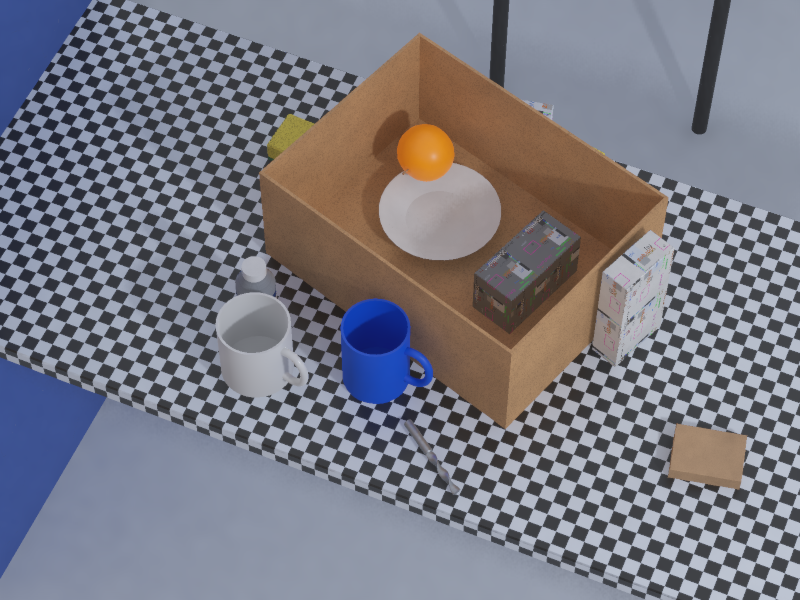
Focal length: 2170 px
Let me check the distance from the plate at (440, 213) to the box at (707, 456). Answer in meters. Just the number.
0.49

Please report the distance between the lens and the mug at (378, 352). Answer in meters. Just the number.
2.71

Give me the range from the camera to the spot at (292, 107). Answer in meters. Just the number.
2.93

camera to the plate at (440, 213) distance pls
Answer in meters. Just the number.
2.83

